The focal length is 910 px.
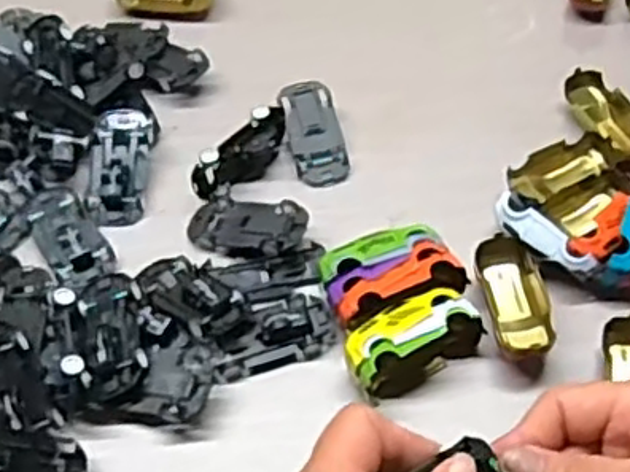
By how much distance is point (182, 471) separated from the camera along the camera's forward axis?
0.424m

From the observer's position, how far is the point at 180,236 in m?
0.493

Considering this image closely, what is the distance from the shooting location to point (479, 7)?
600mm

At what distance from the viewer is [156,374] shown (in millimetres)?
434

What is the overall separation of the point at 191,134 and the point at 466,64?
177 mm

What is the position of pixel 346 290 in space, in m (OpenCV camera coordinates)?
(0.015, 0.026, 0.438)

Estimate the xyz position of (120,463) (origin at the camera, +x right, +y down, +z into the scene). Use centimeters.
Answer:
(-8.7, 10.3, 42.6)

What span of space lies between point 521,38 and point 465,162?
11.0 cm

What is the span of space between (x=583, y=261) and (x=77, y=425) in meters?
0.252

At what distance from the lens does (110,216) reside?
50.2cm

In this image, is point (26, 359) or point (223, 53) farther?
point (223, 53)

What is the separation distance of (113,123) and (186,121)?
4.4 centimetres

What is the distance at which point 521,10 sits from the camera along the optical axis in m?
0.589

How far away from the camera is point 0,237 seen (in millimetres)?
497

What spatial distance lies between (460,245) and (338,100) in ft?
0.456

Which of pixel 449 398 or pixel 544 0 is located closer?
pixel 449 398

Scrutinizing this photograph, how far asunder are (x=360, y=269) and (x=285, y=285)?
4.6cm

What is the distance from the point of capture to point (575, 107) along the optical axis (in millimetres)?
519

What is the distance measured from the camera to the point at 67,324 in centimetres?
44.5

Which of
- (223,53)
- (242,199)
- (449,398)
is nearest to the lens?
(449,398)

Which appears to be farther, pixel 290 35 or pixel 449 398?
pixel 290 35

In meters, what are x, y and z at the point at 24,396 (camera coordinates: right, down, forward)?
(-0.129, 0.072, 0.428)

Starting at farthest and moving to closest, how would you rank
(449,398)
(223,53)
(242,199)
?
(223,53) > (242,199) > (449,398)
